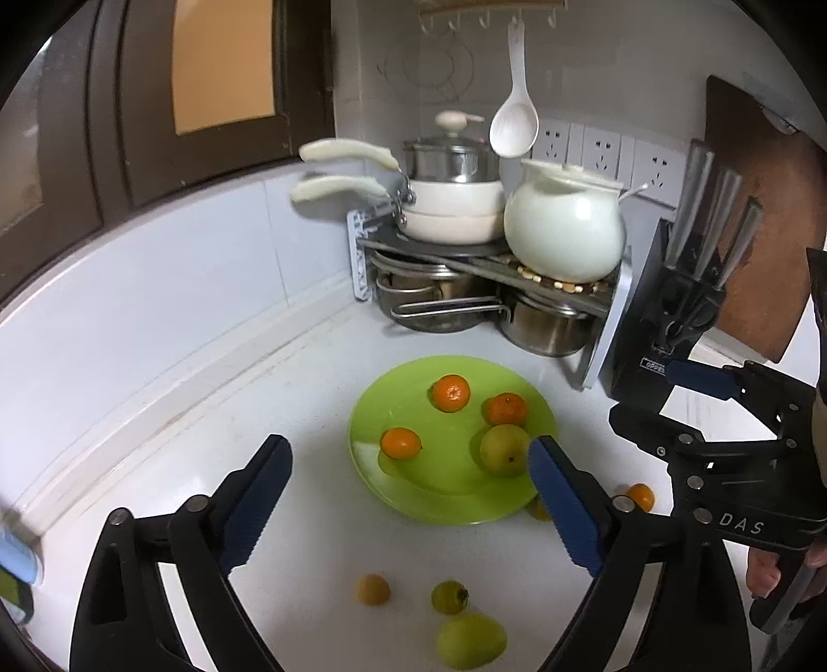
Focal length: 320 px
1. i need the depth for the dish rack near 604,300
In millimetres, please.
315 mm from the camera.
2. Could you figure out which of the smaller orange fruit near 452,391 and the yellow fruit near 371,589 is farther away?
Farther: the smaller orange fruit
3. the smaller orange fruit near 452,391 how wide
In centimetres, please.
About 4.3 cm, judging by the image.
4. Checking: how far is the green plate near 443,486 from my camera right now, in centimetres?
About 28.1 cm.
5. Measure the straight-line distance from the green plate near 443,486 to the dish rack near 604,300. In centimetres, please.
27.0 cm
